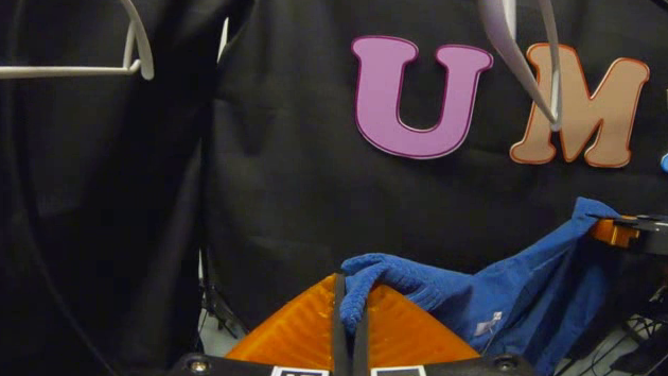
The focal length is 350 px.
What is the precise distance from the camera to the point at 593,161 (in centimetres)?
60.3

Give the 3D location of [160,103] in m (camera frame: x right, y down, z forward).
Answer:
(-0.361, -0.179, 0.612)

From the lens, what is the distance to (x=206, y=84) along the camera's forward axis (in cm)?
71.6

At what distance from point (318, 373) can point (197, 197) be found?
0.83 meters

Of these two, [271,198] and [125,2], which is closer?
[125,2]

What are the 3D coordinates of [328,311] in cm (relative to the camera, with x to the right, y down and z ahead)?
(-0.3, 5.3, 12.1)

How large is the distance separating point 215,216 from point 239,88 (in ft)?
1.30

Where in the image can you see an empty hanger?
(0, 5)

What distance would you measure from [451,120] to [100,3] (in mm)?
730

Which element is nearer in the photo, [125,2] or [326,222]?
[125,2]

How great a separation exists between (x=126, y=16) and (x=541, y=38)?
32.54 inches

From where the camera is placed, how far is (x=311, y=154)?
778mm

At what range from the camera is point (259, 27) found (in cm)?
71.0

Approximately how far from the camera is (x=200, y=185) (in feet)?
2.78

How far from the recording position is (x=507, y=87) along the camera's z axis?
62.1 cm

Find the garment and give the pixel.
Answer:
(490, 296)

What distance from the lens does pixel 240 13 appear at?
710 mm

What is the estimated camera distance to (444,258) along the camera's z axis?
0.78m
